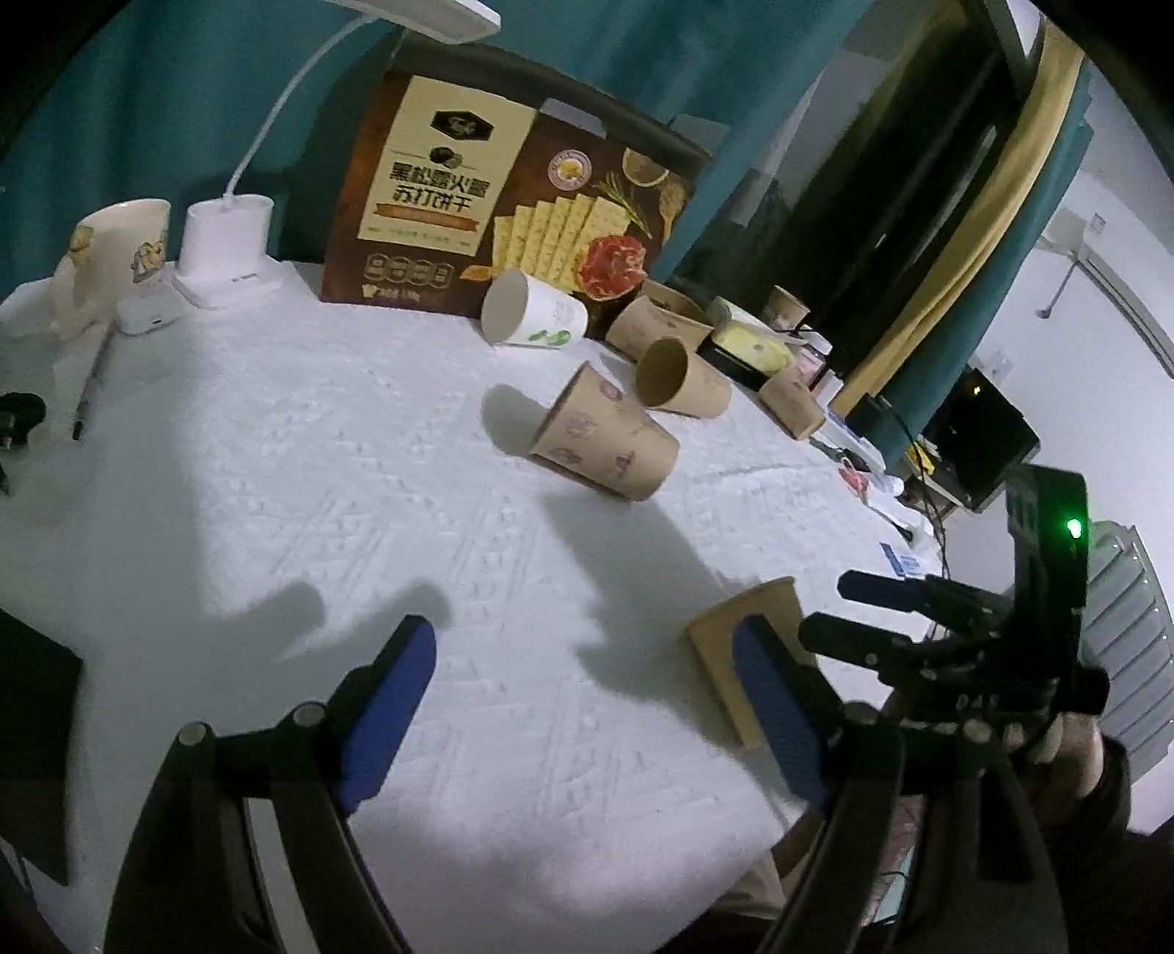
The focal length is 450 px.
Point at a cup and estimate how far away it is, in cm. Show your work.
Location: (601, 435)
Edges: (554, 404), (662, 481)
Size in pixels = √((662 - 554)² + (481 - 404)²) = 133 px
Real size ≈ 8.6 cm
Distance = focal length · real size / size in pixels = 450 · 8.6 / 133 = 29.1 cm
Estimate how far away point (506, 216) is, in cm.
33.9
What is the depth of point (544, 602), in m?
0.231
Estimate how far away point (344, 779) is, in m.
0.062
